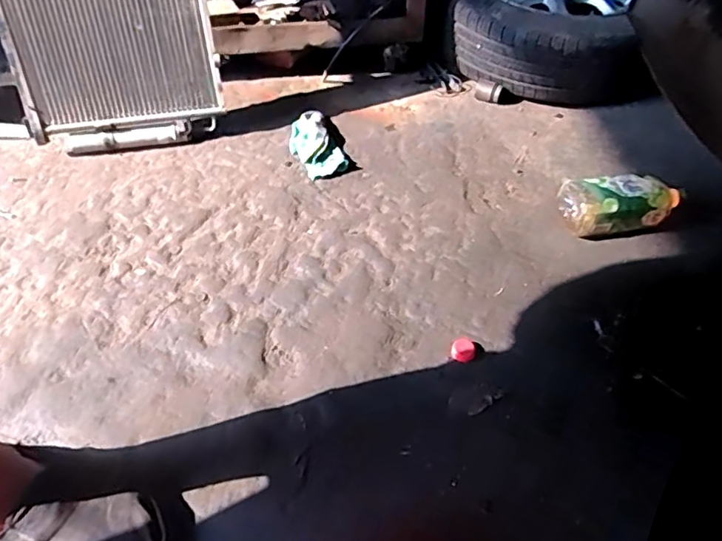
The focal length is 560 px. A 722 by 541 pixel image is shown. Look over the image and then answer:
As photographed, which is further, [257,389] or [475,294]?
[475,294]

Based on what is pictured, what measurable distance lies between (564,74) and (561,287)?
0.55 meters

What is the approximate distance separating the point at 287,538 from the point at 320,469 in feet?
0.27

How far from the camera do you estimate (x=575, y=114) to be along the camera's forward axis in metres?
1.23

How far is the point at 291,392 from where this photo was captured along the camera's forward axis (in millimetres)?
748

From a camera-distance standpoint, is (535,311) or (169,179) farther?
(169,179)

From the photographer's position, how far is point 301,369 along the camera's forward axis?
77.2cm

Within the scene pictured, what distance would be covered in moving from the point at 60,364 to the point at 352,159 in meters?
0.62

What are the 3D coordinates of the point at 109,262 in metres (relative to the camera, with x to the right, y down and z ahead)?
(-0.409, -0.013, 0.903)

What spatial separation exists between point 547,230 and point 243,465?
0.63 meters

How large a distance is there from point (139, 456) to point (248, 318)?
0.24m

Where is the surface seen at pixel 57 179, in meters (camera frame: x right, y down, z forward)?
(-0.573, -0.172, 1.050)

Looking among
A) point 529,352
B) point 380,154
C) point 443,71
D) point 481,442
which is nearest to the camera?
point 481,442

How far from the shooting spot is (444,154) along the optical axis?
1.11 m

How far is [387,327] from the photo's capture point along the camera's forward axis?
0.82 metres

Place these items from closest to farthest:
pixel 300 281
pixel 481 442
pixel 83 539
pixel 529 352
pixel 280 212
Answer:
pixel 83 539 < pixel 481 442 < pixel 529 352 < pixel 300 281 < pixel 280 212

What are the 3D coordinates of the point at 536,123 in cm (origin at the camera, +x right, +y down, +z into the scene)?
(38.1, -32.0, 120.7)

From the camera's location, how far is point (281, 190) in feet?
3.39

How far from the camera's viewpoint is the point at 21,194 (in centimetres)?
102.3

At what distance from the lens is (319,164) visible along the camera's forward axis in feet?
3.50

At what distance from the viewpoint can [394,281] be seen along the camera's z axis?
0.88 meters

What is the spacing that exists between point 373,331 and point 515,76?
727mm

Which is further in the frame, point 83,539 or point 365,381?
point 365,381
